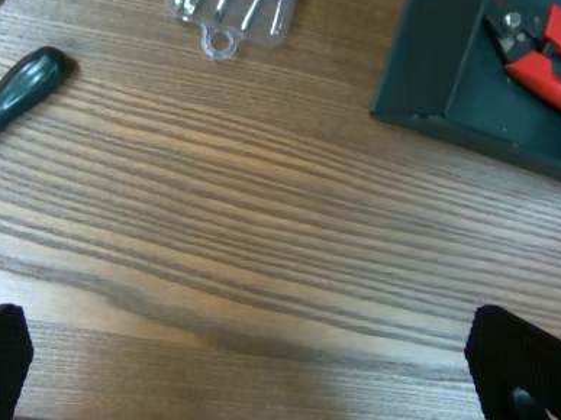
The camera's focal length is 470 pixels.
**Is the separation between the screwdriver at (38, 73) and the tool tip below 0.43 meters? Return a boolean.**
True

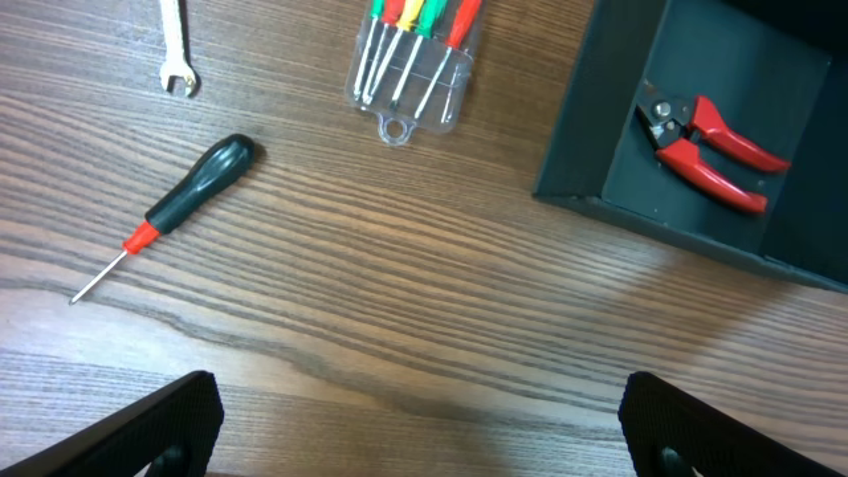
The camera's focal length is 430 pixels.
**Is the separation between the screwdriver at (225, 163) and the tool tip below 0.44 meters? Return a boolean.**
True

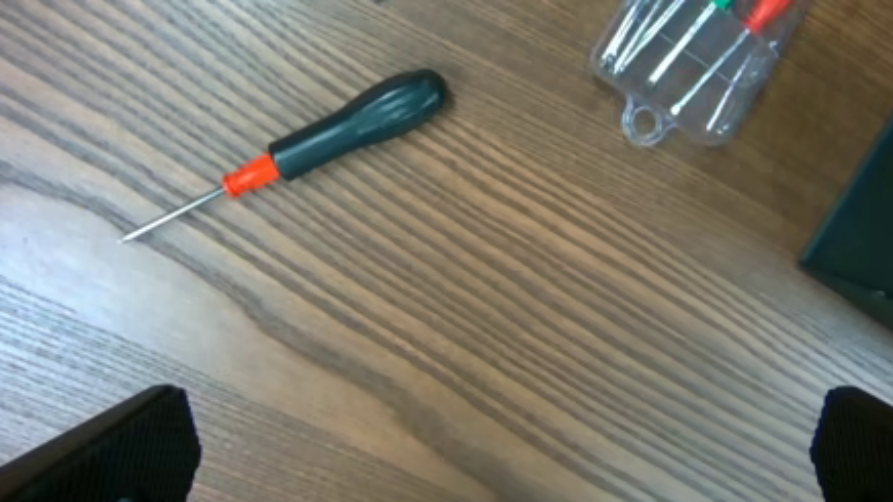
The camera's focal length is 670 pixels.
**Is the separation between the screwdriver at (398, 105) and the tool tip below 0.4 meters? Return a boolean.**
True

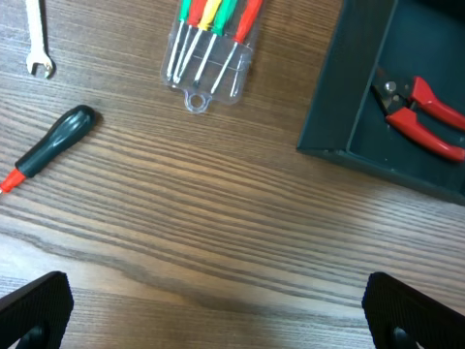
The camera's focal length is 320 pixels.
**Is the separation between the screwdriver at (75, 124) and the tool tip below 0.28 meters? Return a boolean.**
True

